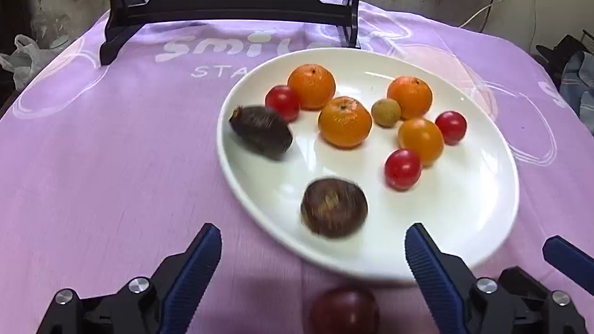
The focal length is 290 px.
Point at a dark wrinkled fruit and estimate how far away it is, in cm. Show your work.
Location: (333, 206)
Endpoints: (303, 199), (366, 217)
Size in pixels = √((366 - 303)² + (217 - 199)²) = 66 px
Physical size ≈ 4.1 cm
Depth = focal length × physical size / size in pixels = 290 × 4.1 / 66 = 18.0 cm
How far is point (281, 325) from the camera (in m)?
0.14
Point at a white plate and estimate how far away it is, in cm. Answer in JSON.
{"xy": [464, 199], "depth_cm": 21.3}
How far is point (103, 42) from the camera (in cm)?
32.6
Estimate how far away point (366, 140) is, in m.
0.25
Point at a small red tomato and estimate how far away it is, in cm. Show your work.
Location: (402, 168)
Endpoints: (403, 149), (403, 190)
Size in pixels = 190 - 149 = 41 px
Physical size ≈ 3.1 cm
Depth = focal length × physical size / size in pixels = 290 × 3.1 / 41 = 21.9 cm
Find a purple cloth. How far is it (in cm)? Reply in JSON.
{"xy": [98, 178], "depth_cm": 18.7}
